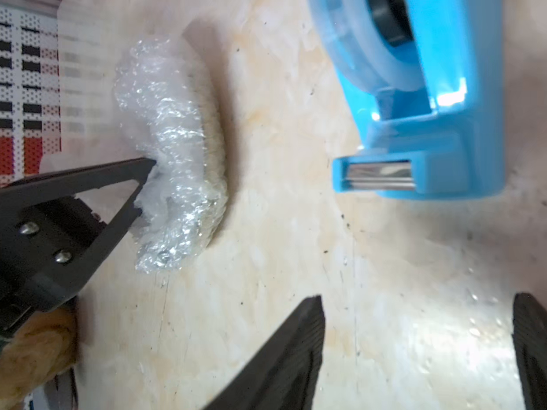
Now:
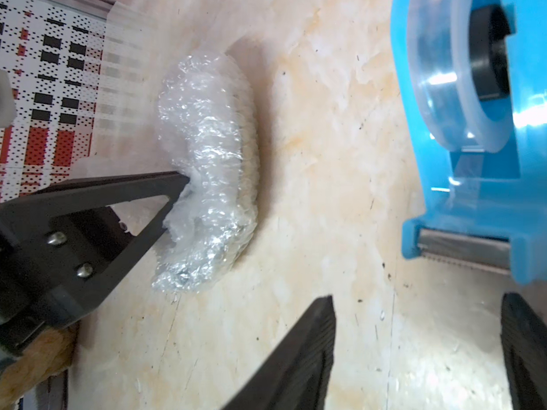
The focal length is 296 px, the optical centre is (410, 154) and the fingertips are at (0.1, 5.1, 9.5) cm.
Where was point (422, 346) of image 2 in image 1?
[379, 280]
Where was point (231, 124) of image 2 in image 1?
[189, 104]
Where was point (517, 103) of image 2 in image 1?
[420, 42]
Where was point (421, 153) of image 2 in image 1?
[352, 103]
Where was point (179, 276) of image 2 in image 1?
[159, 255]
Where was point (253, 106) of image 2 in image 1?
[211, 86]
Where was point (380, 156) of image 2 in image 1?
[331, 118]
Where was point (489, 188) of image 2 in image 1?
[410, 125]
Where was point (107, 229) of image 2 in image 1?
[81, 219]
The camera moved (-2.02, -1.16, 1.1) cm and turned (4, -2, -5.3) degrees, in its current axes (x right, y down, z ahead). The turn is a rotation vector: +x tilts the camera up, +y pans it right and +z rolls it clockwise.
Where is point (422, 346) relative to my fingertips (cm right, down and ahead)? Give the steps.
Same point in image 1: (379, 280)
Lens distortion: small
Without the rotation = (379, 280) rotated by (-4, 2, 5.3) degrees = (376, 302)
Shift in x = 376 - 422 = -46 px
Pixels from centre = 376 - 410 = -34 px
Depth = (focal length * move right - pixels from centre * move ahead) / shift = (296 * (-2.02) - (-34) * 1.1) / (-46) = (-597.92 - (-37.4)) / (-46) = -560.52 / (-46) = 12.2 cm
Right of the camera ~ 0.5 cm
Down from the camera ~ 7.4 cm
From the fingertips = (right, down, depth) - fingertips = (0.5, 7.4, 12.2) - (0.1, 5.1, 9.5) = (0.4, 2.3, 2.7) cm
Between the fingers? no
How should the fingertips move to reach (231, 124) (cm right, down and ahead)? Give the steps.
Same point in image 1: (189, 104)
Lens distortion: small
Without the rotation = (189, 104) rotated by (-4, 2, 5.3) degrees = (211, 107)
Shift in x = 211 - 231 = -20 px
Pixels from centre = 211 - 410 = -199 px
Depth = (focal length * move right - pixels from centre * move ahead) / shift = (296 * (-2.02) - (-199) * 1.1) / (-20) = (-597.92 - (-218.9)) / (-20) = -379.02 / (-20) = 19.0 cm
Right of the camera ~ -11.6 cm
Down from the camera ~ -1.7 cm
From the fingertips = (right, down, depth) - fingertips = (-11.6, -1.7, 19.0) - (0.1, 5.1, 9.5) = (-11.7, -6.8, 9.5) cm
Between the fingers? no
